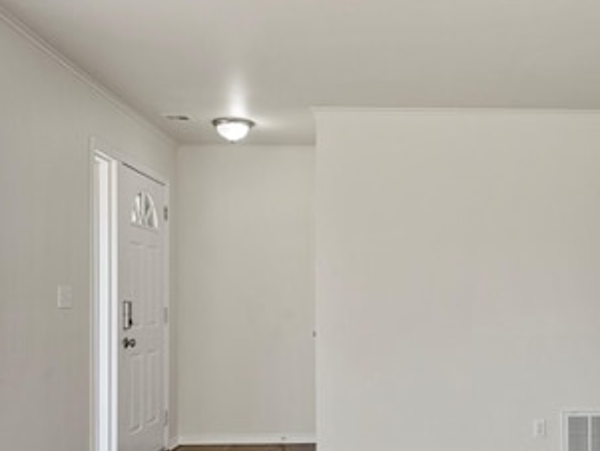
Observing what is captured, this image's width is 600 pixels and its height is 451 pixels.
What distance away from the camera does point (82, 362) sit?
166 inches

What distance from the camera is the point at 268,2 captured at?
3.19 m

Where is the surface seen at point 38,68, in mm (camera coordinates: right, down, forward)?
(-1314, -786, 3881)

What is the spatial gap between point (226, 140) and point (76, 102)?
1.61 meters

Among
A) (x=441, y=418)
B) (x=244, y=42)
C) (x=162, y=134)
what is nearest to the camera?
(x=244, y=42)

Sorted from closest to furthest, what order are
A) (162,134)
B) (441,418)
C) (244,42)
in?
(244,42) → (441,418) → (162,134)

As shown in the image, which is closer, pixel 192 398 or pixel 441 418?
pixel 441 418

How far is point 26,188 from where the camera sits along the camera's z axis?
3.71 m

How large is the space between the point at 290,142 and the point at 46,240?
2427 millimetres

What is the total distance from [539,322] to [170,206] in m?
3.18

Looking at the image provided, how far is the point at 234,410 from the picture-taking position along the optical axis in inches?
227

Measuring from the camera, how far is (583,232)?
14.4ft

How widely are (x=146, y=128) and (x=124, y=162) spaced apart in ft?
1.70

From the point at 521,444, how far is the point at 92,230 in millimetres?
3134

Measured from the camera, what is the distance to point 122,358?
4872 millimetres

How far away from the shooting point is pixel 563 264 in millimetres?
4383

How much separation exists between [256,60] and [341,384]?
2.14 metres

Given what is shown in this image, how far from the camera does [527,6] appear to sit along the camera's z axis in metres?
3.02

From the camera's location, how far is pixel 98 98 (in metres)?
4.57

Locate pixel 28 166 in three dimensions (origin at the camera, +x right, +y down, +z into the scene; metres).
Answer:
(-1.34, -0.27, 3.74)

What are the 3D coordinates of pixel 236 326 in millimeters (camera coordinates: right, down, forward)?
(-524, 885, 5832)

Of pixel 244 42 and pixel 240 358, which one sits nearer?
pixel 244 42
